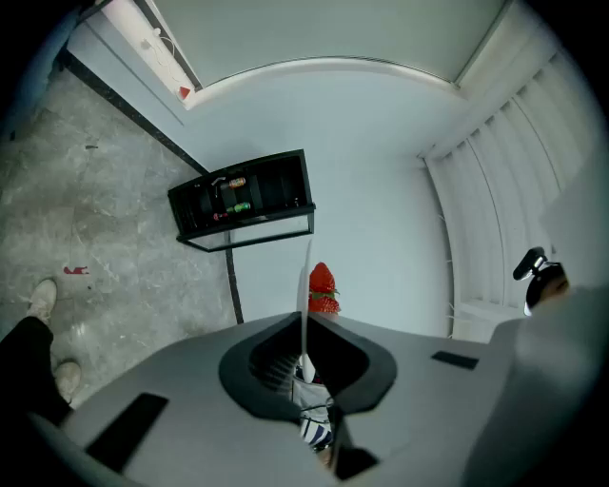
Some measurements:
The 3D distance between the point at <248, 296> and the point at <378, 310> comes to 1.35 m.
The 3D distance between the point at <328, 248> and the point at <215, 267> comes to 1.19 m.
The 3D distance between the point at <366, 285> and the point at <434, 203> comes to 1.37 m.
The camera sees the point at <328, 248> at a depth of 1.44 m.
